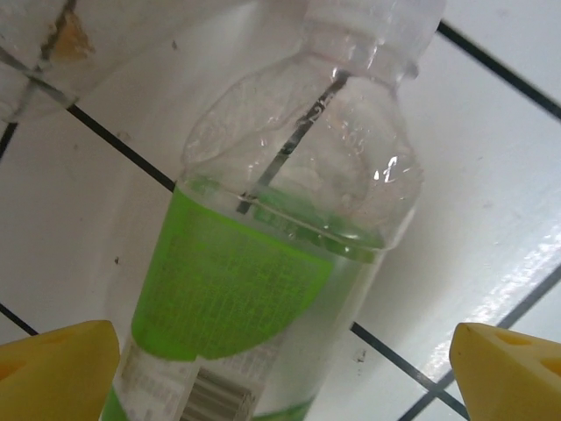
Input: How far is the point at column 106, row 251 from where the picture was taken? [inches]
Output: 5.7 inches
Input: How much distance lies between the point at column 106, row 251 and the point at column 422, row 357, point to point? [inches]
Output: 5.3 inches
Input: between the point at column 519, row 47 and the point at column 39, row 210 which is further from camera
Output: the point at column 39, row 210
